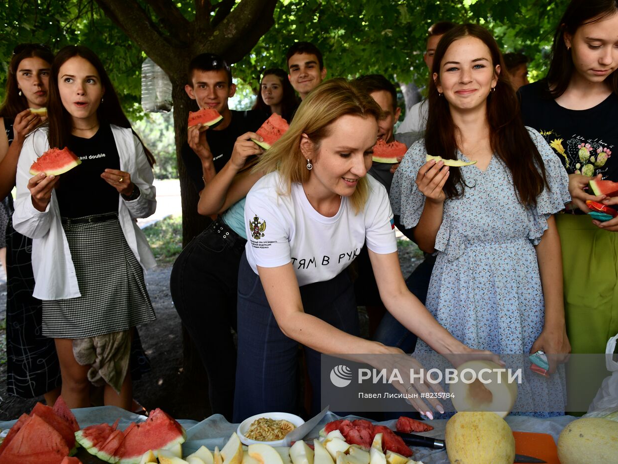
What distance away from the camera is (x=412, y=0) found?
590 centimetres

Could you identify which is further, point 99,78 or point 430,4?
point 430,4

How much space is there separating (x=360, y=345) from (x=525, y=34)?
557 cm

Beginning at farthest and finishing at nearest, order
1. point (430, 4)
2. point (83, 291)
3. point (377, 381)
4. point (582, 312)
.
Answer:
point (430, 4)
point (83, 291)
point (582, 312)
point (377, 381)

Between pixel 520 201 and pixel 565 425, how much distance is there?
1.07m

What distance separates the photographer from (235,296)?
3.58 meters

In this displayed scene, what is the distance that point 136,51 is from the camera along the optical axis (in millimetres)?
6397

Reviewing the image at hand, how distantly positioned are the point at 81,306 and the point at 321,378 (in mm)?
1604

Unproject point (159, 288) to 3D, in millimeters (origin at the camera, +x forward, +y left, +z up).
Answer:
(8377, 2367, -899)

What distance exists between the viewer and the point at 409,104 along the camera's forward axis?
9.95 meters

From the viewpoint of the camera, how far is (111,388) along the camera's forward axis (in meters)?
3.68

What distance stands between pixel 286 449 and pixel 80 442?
0.81 m

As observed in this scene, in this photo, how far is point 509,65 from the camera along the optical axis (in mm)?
5023

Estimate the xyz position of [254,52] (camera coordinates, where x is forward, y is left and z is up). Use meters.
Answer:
(7.23, 0.75, 2.47)

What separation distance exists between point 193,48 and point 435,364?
321 centimetres

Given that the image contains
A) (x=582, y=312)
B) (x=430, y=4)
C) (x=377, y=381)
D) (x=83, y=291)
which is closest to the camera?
(x=377, y=381)

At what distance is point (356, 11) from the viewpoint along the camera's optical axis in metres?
5.59

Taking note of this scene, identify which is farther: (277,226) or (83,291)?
(83,291)

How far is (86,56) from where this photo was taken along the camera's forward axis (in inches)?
131

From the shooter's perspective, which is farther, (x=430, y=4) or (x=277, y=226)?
(x=430, y=4)

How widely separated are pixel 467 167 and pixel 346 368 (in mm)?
1203

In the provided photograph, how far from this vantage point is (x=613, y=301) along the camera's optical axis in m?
2.78

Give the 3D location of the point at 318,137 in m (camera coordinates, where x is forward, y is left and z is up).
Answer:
(2.40, -0.04, 0.43)
